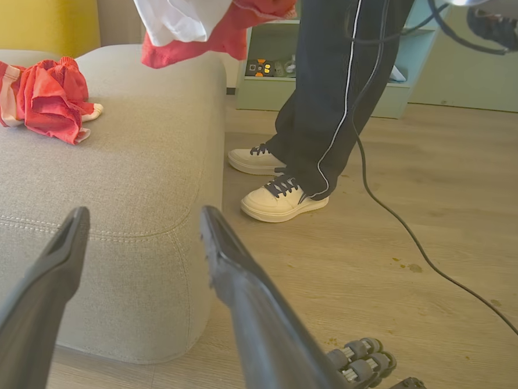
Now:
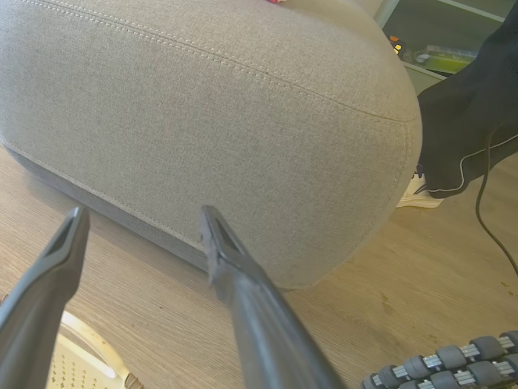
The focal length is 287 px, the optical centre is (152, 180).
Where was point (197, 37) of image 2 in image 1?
[5, 210]
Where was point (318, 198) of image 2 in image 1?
[131, 303]
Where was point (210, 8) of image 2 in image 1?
[18, 175]
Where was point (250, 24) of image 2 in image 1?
[46, 184]
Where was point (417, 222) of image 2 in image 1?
[311, 226]
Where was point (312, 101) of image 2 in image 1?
[93, 241]
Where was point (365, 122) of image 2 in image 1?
[135, 245]
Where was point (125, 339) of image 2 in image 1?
out of view
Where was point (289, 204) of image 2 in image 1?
[116, 312]
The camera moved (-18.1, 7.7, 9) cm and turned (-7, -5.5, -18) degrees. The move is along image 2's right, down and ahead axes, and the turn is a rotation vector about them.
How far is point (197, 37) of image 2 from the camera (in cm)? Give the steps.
In image 1: (5, 210)
Lens distortion: small
Corrected for the turn = (5, 210) rotated by (7, 5.5, 18) degrees = (41, 134)
Disparity in x = 41 - 197 = -156 px
Pixels from centre = 41 - 152 = -111 px
Depth = (focal length × move right - pixels from centre × move ahead) / disparity = (287 × (-18.1) - (-111) × 9) / (-156) = (-5194.7 - (-999)) / (-156) = -4195.7 / (-156) = 26.9 cm
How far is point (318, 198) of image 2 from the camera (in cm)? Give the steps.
In image 1: (131, 303)
Lens distortion: small
Corrected for the turn = (131, 303) rotated by (7, 5.5, 18) degrees = (129, 256)
Disparity in x = 129 - 318 = -189 px
Pixels from centre = 129 - 152 = -23 px
Depth = (focal length × move right - pixels from centre × move ahead) / disparity = (287 × (-18.1) - (-23) × 9) / (-189) = (-5194.7 - (-207)) / (-189) = -4987.7 / (-189) = 26.4 cm
